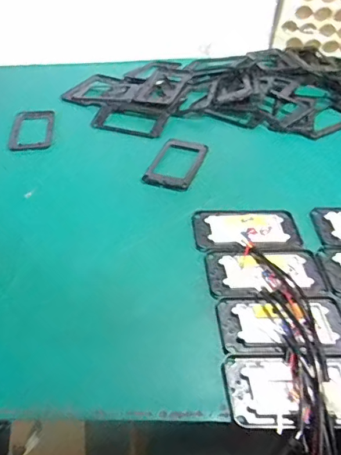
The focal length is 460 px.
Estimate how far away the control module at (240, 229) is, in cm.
70.7
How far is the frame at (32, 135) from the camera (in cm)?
101.0
